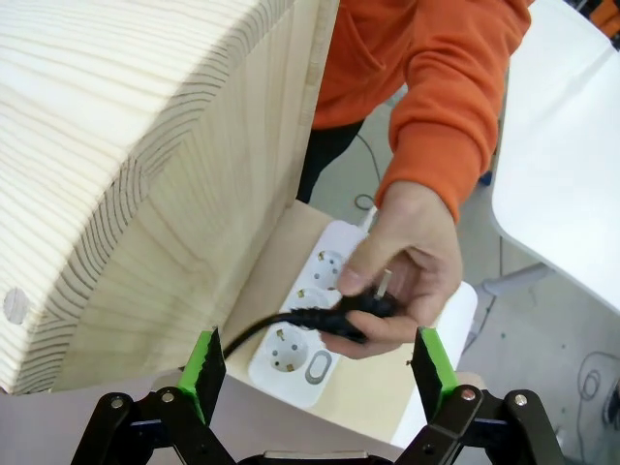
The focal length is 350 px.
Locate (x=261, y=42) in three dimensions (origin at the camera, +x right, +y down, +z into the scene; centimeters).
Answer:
(-1.7, -6.9, 10.8)

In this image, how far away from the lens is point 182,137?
3.58 inches

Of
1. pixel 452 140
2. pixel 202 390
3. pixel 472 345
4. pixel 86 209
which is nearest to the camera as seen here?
pixel 86 209

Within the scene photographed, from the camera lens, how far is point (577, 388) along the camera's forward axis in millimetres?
1303

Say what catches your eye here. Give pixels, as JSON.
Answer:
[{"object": "plug", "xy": [362, 308]}, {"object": "white power strip", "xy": [315, 335]}]

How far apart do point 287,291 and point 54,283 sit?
297mm

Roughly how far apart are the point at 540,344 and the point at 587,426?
2.146 feet

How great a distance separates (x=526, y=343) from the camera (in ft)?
4.387

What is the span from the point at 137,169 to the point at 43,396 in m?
0.445

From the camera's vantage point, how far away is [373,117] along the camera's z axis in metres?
1.565

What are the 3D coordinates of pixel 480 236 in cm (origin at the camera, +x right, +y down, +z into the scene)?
(75.9, -1.6, 145.5)

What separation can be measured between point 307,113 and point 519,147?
49.1cm

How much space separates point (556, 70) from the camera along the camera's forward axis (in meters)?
0.665

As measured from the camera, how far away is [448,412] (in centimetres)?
8.4

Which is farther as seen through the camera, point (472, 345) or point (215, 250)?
point (472, 345)

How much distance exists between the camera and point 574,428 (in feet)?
4.066

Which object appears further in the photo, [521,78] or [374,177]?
[374,177]

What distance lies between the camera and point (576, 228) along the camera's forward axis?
1.693 feet
